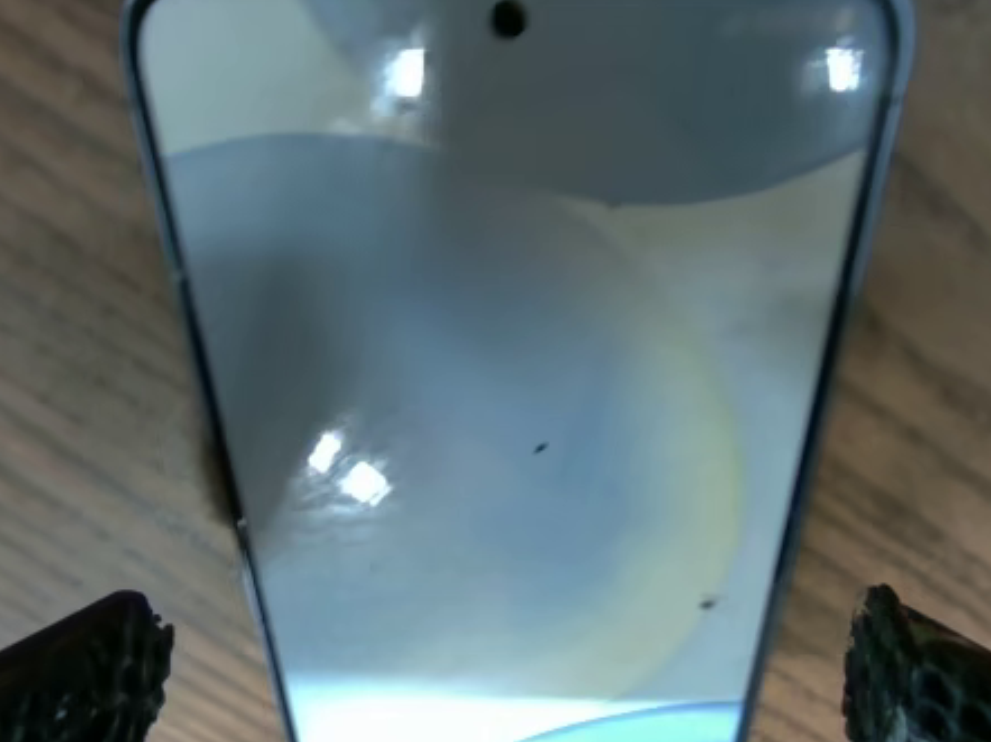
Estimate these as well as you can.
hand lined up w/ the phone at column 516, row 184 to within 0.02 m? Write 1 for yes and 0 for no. 0
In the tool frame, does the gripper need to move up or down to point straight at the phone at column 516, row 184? up
